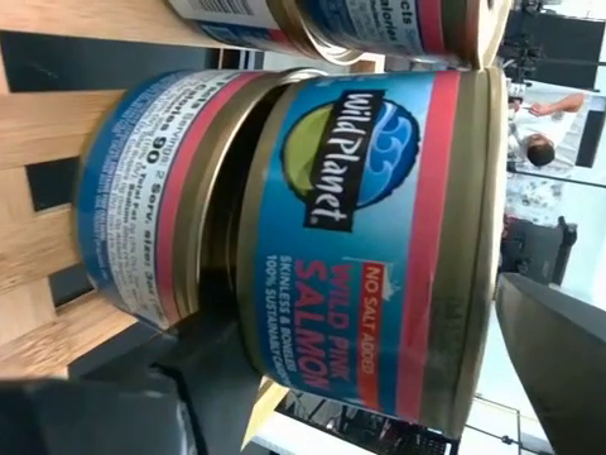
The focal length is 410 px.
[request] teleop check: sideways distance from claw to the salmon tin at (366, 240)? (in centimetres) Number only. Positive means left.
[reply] +0.5
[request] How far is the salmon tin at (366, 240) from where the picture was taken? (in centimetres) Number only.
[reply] 7.5
